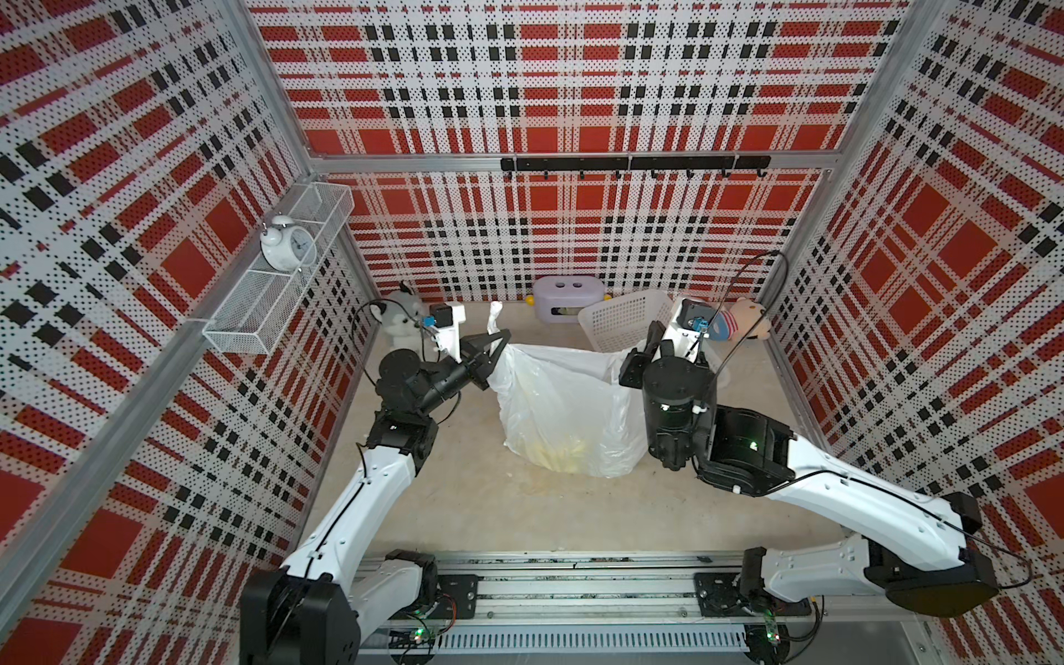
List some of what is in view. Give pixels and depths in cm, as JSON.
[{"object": "white wire mesh shelf", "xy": [254, 314], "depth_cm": 70.0}, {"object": "white alarm clock", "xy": [287, 246], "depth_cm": 70.8}, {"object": "metal base rail", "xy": [570, 608], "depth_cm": 74.3}]
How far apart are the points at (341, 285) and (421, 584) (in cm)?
78.3
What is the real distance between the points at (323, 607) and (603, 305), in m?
0.88
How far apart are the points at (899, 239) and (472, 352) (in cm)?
84.3
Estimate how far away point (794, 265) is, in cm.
112.2
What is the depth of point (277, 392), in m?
0.83
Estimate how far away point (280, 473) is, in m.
0.83
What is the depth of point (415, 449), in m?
0.57
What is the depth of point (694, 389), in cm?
38.7
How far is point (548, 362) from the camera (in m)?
0.68
